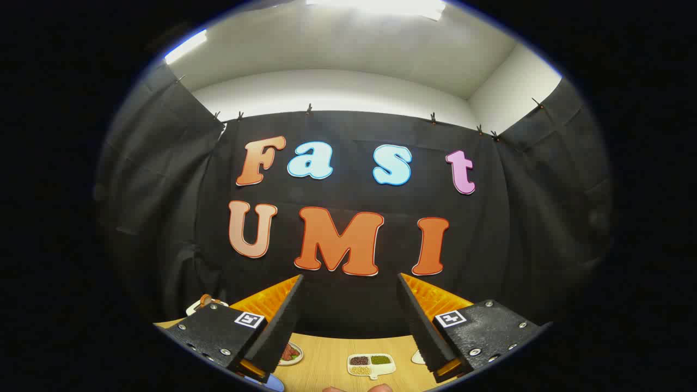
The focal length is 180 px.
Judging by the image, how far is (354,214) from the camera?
2.548 feet

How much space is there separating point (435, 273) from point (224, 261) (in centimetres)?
109.1

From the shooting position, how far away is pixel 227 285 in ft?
2.389

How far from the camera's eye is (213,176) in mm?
860

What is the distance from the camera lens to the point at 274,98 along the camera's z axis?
1488 mm

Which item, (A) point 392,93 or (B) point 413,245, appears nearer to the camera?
(B) point 413,245

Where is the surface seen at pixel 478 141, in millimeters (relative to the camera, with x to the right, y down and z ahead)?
(894, -506, 979)

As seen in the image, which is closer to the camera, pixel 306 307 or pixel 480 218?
pixel 306 307

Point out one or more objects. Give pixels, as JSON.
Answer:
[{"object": "white divided dish", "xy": [372, 365]}]

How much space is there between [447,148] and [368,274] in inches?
35.74

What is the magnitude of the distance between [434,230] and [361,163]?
1.677 feet

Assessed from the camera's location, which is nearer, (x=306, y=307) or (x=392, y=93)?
(x=306, y=307)

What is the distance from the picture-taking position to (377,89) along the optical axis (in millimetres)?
1728

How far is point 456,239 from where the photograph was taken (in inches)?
29.32

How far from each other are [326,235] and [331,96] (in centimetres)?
172.0

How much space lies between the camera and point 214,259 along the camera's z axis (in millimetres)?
742

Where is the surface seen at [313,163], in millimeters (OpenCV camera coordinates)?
(-202, -234, 869)

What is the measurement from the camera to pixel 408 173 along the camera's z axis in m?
0.850
